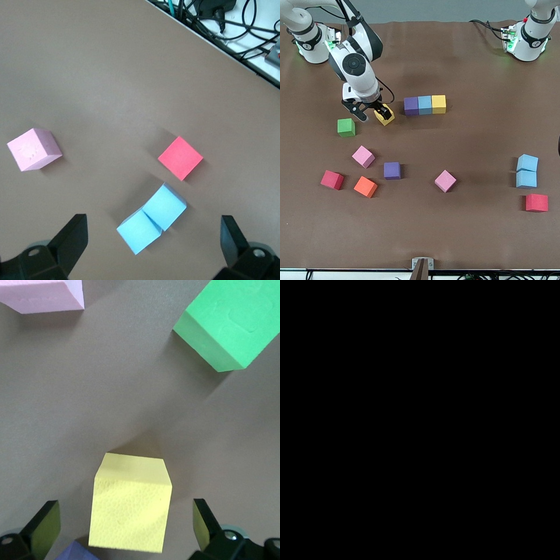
Q1. If the end effector travels 40 centimeters straight along where it's pointed, does it stop short of the red block at pixel (180, 158)? Return a boolean.
A1. False

Q2. is the gripper right of the red block at pixel (180, 158)
Return a boolean.
A2. False

